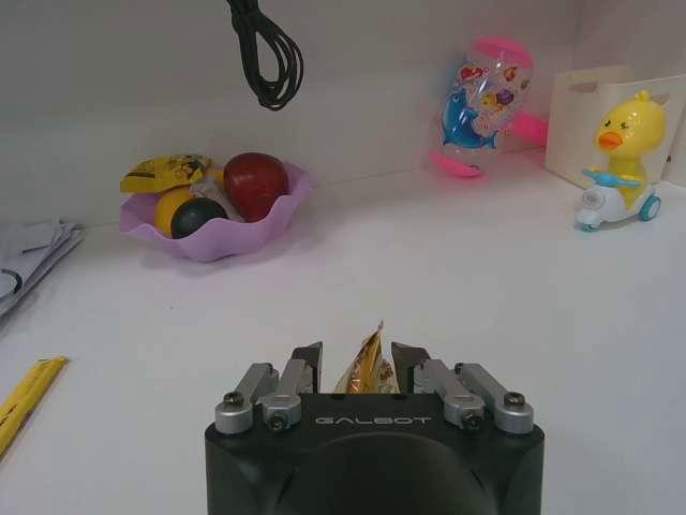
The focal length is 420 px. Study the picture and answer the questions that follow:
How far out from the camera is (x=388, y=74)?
22.07 inches

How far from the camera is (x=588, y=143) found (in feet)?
1.578

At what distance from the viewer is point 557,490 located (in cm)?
20.5

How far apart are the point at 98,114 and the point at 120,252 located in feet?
0.578

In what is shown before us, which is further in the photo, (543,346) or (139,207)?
(139,207)

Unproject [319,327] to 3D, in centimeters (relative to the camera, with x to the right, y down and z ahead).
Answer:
(-1.5, 5.4, 33.7)

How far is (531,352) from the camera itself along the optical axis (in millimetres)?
287

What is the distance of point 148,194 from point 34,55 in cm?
19.9

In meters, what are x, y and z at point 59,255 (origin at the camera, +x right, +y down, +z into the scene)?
(-0.330, -0.006, 0.491)

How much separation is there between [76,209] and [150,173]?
167 mm

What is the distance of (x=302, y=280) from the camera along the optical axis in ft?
1.315

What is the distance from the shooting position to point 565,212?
1.516ft

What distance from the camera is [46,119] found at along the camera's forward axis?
1.655 ft

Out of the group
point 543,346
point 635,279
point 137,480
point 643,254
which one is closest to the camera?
point 137,480

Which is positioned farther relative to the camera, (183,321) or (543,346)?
(183,321)

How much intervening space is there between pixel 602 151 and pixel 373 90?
0.290m

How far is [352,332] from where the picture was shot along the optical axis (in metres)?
0.330

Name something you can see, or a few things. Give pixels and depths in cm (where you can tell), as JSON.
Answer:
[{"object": "pink toy", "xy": [488, 102], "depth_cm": 50.8}, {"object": "yellow duck toy", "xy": [619, 160], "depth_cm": 39.9}, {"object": "tan scrap", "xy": [364, 365]}]
